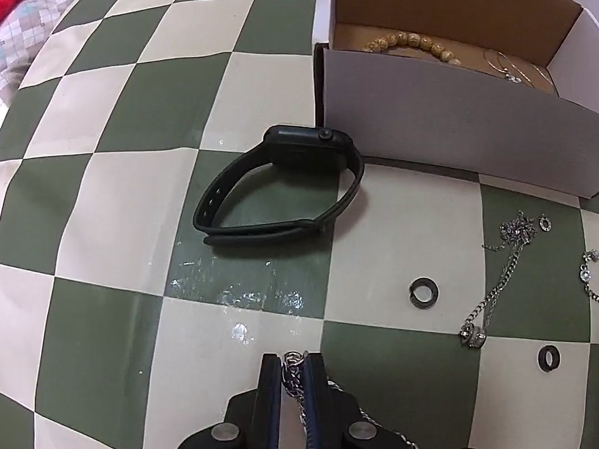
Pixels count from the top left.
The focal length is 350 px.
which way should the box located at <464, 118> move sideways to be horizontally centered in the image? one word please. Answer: left
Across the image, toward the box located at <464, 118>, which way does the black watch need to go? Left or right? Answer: right
